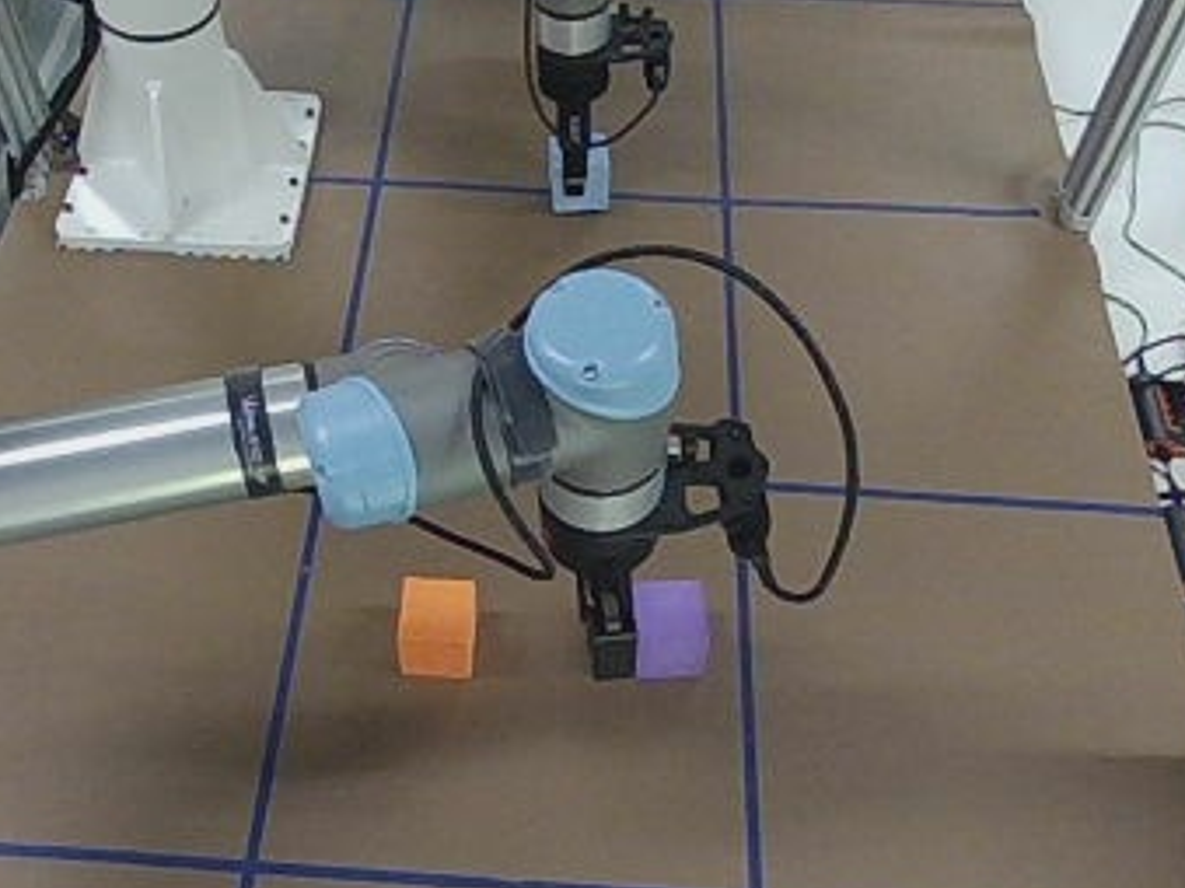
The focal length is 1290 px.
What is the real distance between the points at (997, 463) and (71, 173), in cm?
104.3
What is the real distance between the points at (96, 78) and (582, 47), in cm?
52.0
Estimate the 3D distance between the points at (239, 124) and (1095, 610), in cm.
99.6
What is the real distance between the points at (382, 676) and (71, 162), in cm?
74.6
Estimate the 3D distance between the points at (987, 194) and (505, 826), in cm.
92.6
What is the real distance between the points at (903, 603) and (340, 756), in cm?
51.6
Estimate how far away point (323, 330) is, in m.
1.344
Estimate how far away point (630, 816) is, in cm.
104.1
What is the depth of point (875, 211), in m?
1.449
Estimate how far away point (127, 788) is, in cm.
105.4
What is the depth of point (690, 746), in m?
1.078
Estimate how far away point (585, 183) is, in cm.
140.5
